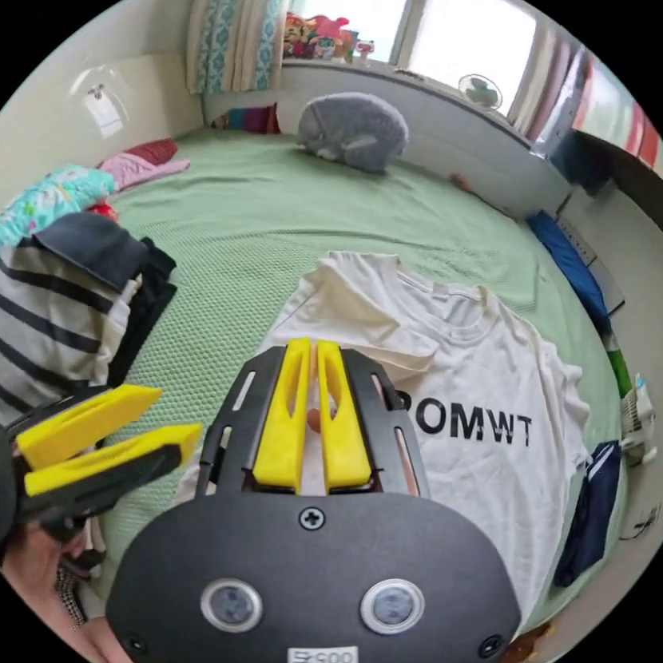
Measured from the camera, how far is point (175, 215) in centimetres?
36.0

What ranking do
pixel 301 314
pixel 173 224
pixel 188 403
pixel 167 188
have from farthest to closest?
pixel 167 188 → pixel 173 224 → pixel 301 314 → pixel 188 403

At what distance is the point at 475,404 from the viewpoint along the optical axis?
0.739 feet

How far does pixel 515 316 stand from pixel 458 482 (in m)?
0.310

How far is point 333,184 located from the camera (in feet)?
1.754

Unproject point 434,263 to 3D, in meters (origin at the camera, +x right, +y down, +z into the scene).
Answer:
(0.200, -0.134, 0.399)

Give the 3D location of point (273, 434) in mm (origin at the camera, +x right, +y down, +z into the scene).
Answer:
(-19, 34, 67)

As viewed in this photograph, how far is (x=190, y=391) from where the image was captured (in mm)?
189

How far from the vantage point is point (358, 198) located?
1.659 ft

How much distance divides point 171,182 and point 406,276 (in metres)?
0.653

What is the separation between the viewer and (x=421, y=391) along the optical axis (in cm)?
22.9

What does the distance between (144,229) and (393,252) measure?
1.593 feet

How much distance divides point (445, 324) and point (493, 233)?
574 mm

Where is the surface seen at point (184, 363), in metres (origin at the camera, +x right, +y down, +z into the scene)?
(-0.154, 0.032, 0.202)

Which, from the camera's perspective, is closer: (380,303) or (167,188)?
(380,303)

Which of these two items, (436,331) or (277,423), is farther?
(436,331)

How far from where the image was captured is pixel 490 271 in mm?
431

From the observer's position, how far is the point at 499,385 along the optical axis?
0.800ft

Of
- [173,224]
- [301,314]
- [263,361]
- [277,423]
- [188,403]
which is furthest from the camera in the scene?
[173,224]

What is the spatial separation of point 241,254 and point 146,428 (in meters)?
0.255

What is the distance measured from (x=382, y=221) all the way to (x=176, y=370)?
0.467 metres

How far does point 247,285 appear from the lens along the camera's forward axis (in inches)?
10.67

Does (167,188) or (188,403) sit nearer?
(188,403)
